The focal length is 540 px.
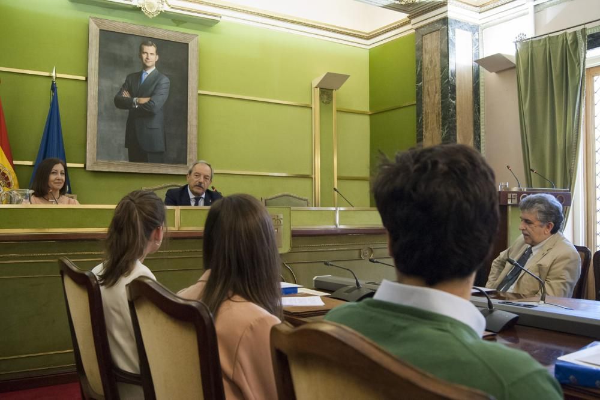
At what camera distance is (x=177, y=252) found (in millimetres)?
3668

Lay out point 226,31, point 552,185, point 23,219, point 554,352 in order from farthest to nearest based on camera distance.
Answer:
point 226,31, point 552,185, point 23,219, point 554,352

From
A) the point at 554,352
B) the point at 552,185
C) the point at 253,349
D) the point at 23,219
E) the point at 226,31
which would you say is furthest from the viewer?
the point at 226,31

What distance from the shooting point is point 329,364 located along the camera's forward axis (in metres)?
0.65

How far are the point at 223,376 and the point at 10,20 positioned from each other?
18.9ft

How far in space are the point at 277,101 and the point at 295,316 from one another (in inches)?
223

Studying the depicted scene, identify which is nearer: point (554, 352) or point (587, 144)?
point (554, 352)

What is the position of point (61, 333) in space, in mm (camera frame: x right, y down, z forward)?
(-1466, 819, 3309)

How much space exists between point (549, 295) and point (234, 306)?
7.04 feet

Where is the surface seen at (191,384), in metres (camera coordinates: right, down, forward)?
(-0.21, 0.36, 1.05)

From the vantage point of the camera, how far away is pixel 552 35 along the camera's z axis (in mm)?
5770

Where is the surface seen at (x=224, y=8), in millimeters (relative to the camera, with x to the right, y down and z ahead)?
(-956, -2430, 6832)

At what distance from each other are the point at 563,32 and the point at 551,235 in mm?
3387

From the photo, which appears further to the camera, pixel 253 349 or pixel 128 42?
pixel 128 42

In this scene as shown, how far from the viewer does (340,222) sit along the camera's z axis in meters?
4.64

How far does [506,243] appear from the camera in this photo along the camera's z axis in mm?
4887

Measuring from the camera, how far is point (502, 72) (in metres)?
6.46

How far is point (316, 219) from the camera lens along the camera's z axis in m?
4.45

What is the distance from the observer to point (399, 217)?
32.9 inches

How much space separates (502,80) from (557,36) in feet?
2.85

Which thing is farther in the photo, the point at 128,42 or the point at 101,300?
the point at 128,42

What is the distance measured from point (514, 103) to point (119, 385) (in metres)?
5.86

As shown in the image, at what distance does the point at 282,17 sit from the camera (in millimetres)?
7168
